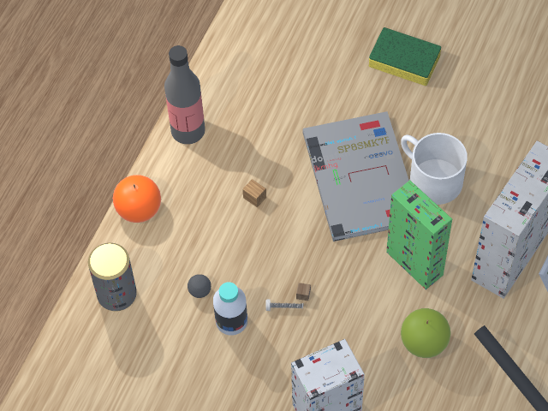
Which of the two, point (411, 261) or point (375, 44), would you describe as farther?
point (375, 44)

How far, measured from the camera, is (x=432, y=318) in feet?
7.890

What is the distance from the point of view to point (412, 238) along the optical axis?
242.1 cm

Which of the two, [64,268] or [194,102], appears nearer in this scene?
[194,102]

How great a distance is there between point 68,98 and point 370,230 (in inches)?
50.79

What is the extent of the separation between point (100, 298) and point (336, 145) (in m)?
0.491

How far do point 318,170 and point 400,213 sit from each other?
0.840ft

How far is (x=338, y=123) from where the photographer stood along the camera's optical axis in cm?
265.7

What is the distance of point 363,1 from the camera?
9.205 ft

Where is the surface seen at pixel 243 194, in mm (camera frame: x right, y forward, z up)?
(-52, 2592, 18)

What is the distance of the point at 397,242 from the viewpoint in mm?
2480

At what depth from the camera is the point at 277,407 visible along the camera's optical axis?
2413mm

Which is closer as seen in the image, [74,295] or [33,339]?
[74,295]

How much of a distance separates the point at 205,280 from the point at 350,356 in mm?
328

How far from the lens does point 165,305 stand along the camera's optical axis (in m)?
2.506

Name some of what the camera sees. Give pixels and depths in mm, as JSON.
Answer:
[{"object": "block", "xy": [254, 193], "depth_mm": 2572}, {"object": "box", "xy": [514, 224], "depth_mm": 2320}]

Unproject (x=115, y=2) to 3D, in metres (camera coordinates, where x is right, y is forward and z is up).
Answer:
(-0.393, 3.769, 0.500)

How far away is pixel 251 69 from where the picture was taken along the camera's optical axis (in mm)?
2735
